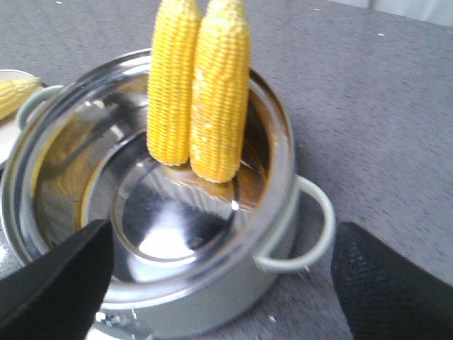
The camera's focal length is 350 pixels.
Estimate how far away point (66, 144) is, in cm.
32.6
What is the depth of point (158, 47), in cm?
28.8
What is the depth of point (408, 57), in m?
0.50
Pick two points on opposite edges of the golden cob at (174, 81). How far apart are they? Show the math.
Physical span ≈ 3.8 cm
Endpoints: (149, 79), (191, 83)
Span in the image = sqrt((191 - 149)^2 + (83 - 79)^2) = 42 px
